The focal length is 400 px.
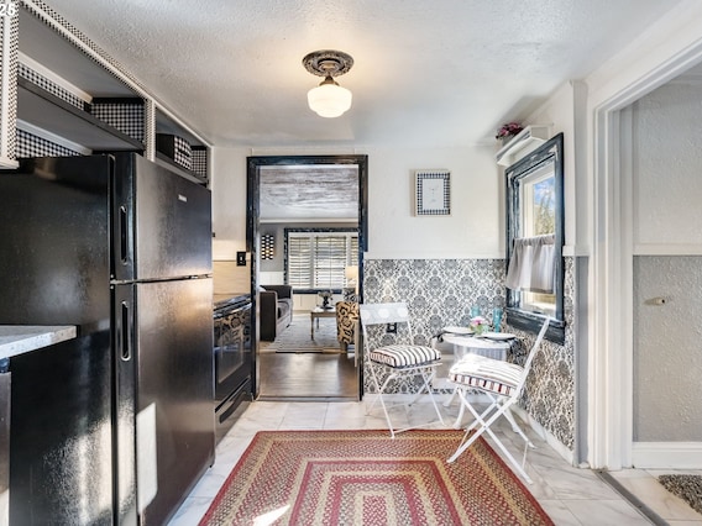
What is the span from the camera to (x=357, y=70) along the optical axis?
7.07 ft

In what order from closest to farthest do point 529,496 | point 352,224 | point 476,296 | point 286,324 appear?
point 529,496 < point 476,296 < point 286,324 < point 352,224

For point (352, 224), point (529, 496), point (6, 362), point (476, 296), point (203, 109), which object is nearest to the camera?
point (6, 362)

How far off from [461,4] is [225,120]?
1924mm

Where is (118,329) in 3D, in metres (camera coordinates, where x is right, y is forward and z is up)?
(-0.86, 1.49, -0.24)

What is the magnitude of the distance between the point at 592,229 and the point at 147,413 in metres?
2.42

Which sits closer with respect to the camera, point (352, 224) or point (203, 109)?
point (203, 109)

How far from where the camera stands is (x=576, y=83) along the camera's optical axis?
7.67ft

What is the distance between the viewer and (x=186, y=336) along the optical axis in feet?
6.35

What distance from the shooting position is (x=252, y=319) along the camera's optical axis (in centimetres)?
360

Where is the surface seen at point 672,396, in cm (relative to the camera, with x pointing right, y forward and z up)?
(187, 231, -78)

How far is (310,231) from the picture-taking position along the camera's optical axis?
375 inches

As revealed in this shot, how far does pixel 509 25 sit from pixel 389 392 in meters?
2.85

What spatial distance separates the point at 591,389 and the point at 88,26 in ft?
10.3

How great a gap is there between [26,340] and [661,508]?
2738 millimetres

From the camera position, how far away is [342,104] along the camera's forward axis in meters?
2.07

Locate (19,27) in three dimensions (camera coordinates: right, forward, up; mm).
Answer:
(-1338, 1630, 950)

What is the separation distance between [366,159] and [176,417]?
2.54 meters

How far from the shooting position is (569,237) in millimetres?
2404

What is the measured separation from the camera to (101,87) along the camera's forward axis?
7.37 ft

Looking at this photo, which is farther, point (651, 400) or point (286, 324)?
point (286, 324)

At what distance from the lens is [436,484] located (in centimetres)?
216
